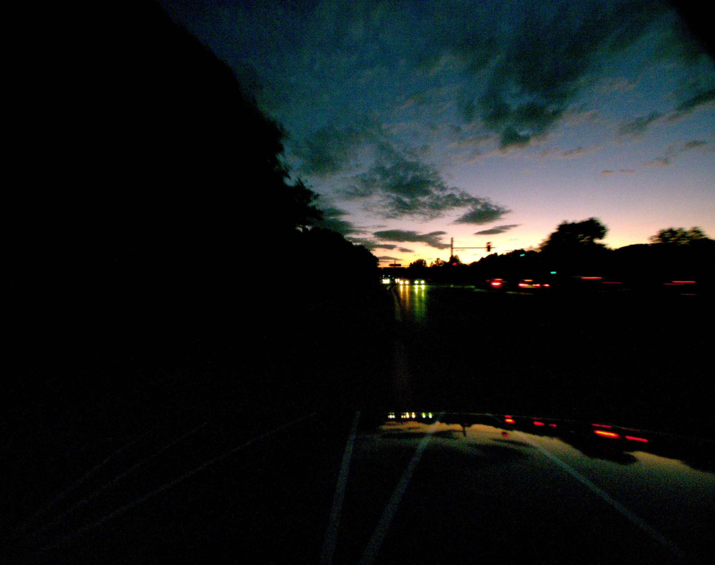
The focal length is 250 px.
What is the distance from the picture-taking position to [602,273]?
42464 mm

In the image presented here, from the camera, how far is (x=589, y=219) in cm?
4030

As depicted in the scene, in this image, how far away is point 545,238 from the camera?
54.3 m

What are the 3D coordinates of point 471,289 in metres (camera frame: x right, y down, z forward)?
(12.22, 0.50, 27.18)

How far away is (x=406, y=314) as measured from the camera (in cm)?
1126

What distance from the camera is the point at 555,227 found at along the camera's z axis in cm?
5139

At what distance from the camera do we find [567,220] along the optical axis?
4206cm

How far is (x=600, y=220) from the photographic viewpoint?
40.2 metres

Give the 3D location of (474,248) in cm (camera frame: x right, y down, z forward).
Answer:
(1639, -525, 3554)

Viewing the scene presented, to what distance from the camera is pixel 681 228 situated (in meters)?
50.3

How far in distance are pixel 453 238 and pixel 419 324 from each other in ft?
98.9

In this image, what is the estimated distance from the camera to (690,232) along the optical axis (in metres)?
49.0

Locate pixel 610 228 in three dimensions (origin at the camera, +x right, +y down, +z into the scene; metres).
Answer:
(40.46, -9.14, 40.41)

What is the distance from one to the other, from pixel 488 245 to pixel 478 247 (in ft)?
4.10
